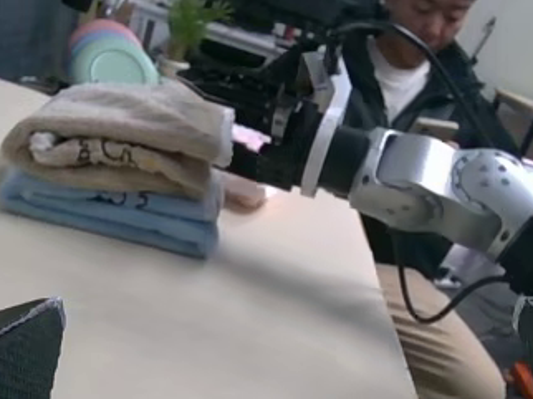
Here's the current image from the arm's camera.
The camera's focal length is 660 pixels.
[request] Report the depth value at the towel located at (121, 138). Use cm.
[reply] Maybe 46.0 cm.
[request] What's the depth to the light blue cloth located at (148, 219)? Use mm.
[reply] Its depth is about 477 mm.
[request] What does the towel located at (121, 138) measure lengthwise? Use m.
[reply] About 0.147 m.
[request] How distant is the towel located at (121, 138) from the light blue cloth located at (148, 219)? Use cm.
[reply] 6.1 cm
